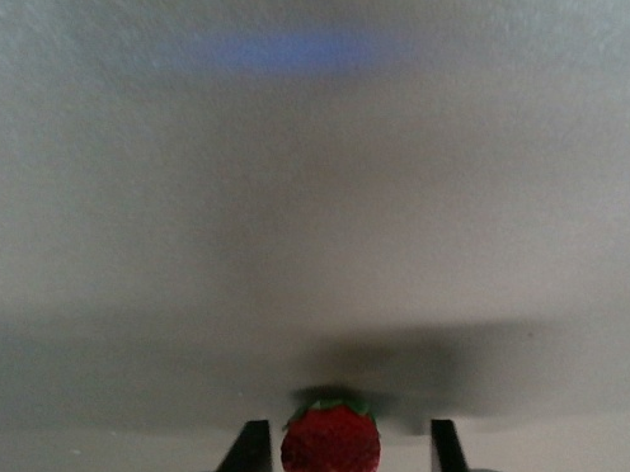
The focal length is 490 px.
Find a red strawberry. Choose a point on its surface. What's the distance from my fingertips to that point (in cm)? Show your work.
Where the fingertips would meet: at (350, 443), depth: about 16.4 cm
Red strawberry: at (330, 447), depth: about 14.7 cm
Ahead = object depth - fingertip depth = 14.7 - 16.4 = -1.7 cm
Right of the fingertips: about -0.5 cm
Down from the fingertips: about -0.5 cm
Distance = sqrt(ahead^2 + right^2 + down^2) = sqrt((-1.7)^2 + (-0.5)^2 + (-0.5)^2) = 1.8 cm
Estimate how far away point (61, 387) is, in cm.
16.2
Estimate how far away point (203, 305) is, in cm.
14.4
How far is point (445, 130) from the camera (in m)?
0.117
